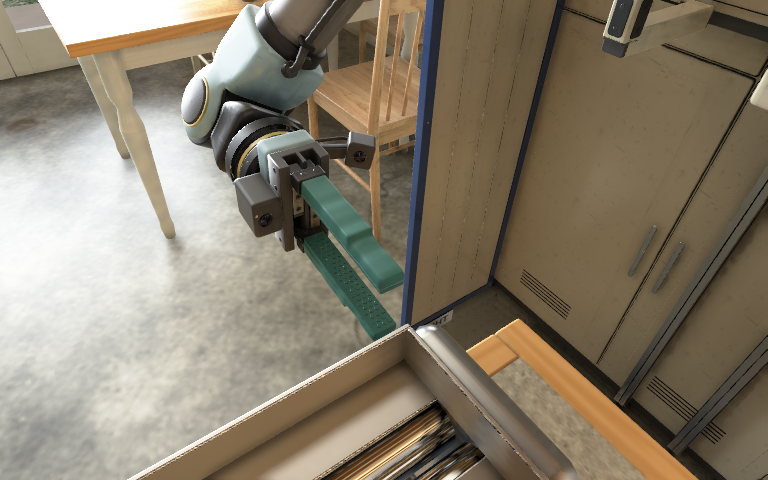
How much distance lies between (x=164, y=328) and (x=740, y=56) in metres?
1.534

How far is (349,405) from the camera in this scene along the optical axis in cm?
22.8

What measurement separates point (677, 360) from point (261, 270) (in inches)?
49.02

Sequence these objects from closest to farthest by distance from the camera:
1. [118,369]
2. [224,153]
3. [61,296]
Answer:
[224,153], [118,369], [61,296]

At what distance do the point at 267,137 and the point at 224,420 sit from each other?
3.723 feet

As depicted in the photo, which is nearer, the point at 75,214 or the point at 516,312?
the point at 516,312

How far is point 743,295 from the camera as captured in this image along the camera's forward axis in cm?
86.1

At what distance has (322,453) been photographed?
0.694 feet

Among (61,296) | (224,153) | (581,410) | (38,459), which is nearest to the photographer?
(581,410)

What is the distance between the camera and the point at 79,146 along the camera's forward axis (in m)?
2.245

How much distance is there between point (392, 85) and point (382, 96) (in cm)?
23.3

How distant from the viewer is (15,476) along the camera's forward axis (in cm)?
118.8

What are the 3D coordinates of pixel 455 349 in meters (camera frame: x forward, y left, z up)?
(0.236, -0.034, -0.052)

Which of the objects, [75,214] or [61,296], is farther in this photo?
[75,214]

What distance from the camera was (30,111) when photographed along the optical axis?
2.464 metres

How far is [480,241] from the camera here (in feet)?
4.179

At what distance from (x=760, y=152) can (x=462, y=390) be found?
2.617ft

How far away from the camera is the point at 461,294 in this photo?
1392 millimetres

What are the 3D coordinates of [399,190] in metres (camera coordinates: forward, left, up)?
(2.068, -0.065, 0.207)

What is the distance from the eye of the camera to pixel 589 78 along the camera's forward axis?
949 mm

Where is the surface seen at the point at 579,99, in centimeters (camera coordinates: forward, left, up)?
(98.4, -38.9, 27.9)

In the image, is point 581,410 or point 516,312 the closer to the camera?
point 581,410

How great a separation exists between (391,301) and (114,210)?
115.6 centimetres
